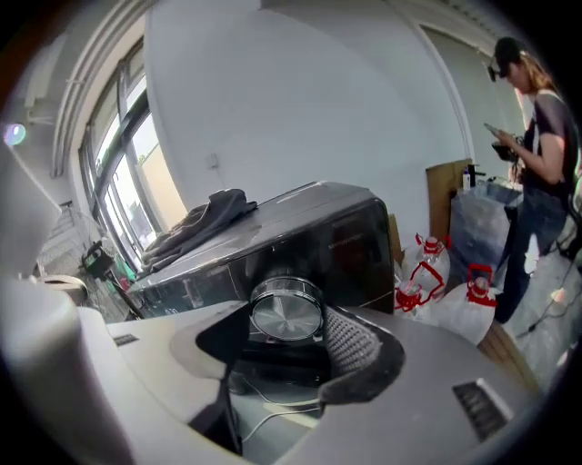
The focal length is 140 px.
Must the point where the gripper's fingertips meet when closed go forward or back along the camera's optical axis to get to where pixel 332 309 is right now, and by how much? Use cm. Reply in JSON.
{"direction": "back", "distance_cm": 2.2}

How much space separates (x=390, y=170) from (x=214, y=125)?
3.652ft

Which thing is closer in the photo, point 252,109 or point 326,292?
point 326,292

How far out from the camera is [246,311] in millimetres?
87

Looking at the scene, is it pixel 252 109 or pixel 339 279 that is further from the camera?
pixel 252 109

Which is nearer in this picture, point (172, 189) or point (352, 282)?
point (352, 282)

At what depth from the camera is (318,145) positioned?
2.211ft

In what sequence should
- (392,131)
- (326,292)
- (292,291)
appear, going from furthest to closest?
(392,131), (326,292), (292,291)

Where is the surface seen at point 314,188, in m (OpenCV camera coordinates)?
(0.057, -0.103, 0.297)

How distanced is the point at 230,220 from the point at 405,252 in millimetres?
1064

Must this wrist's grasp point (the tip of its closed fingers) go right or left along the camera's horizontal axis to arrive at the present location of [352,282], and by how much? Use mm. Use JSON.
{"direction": "right", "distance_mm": 62}

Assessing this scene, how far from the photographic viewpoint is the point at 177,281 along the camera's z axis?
12.0 centimetres

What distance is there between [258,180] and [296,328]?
0.808 metres

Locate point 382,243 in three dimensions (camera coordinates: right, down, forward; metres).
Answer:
(0.075, 0.008, 0.097)

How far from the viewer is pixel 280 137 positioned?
0.671m

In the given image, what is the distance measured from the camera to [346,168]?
0.708m

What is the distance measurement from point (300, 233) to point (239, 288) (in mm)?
73

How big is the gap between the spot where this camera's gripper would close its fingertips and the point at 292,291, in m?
0.024

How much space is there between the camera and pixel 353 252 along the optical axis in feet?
0.329

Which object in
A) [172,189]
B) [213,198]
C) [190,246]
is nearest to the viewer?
[190,246]

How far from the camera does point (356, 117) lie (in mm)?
583

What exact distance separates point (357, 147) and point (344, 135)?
0.102 metres

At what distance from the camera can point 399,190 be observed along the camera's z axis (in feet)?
2.348

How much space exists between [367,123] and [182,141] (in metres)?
1.178

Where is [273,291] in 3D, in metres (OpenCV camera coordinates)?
(-0.011, 0.040, 0.089)

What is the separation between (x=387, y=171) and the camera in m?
0.681

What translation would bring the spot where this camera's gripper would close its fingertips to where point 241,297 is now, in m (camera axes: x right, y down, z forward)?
(-0.036, 0.005, 0.009)
